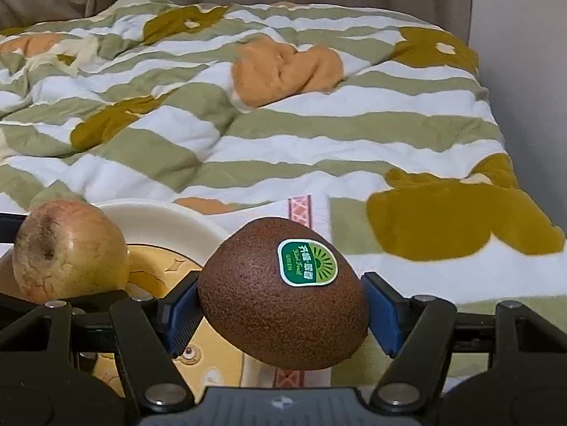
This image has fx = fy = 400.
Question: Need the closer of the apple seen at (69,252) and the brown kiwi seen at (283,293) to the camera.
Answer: brown kiwi

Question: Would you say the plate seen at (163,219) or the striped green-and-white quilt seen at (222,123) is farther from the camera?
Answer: striped green-and-white quilt

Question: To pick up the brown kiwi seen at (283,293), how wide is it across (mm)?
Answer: 56

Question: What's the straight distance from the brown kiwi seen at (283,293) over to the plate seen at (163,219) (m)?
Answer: 0.161

